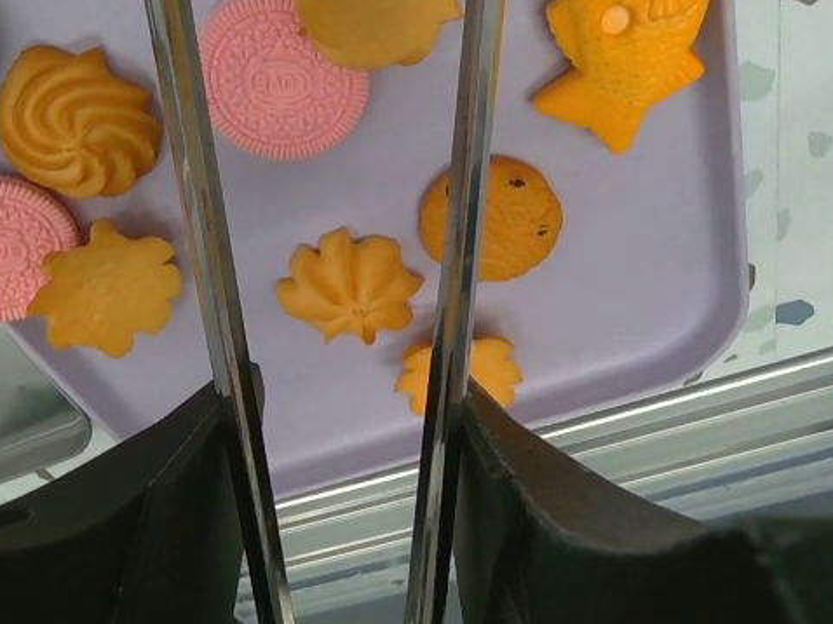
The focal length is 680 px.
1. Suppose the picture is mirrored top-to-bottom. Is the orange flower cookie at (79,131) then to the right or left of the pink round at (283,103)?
Left.
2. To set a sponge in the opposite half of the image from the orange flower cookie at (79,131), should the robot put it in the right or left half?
Right.
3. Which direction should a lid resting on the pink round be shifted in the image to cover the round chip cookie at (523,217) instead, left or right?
Right.
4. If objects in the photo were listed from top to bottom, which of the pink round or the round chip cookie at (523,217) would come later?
The round chip cookie.
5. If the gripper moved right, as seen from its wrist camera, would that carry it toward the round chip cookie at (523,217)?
Yes.
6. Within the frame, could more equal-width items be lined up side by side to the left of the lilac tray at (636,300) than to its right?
Yes.
